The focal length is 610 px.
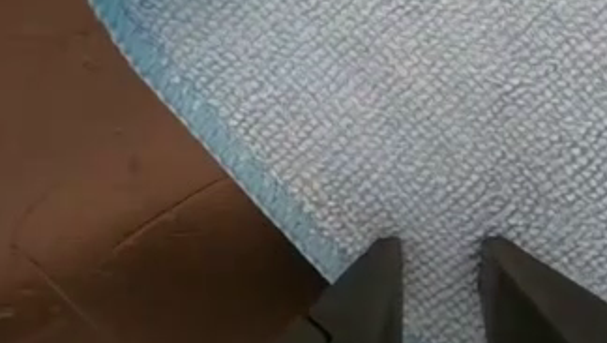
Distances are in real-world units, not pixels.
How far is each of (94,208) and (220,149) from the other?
0.024m

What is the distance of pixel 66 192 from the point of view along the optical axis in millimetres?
114

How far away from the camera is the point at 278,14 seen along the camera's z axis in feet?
0.372

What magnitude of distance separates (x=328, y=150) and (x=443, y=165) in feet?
0.068

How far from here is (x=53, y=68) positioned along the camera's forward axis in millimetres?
116

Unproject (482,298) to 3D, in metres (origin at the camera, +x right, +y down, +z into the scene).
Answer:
(0.031, 0.022, 0.102)

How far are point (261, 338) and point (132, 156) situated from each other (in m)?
0.040

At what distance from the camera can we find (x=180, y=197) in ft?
0.369

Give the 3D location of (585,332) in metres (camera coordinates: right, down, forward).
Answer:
(0.032, 0.019, 0.066)

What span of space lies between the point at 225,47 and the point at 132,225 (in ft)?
0.119

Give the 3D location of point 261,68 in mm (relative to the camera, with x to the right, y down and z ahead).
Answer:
(-7, -19, 113)

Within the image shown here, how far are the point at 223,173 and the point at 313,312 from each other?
0.140 ft

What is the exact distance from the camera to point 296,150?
11.1 centimetres

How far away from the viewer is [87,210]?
11.3 cm

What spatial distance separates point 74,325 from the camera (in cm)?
11.4

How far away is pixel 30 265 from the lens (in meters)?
0.115

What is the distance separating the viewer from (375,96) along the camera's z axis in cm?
10.9

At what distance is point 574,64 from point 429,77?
0.026 m
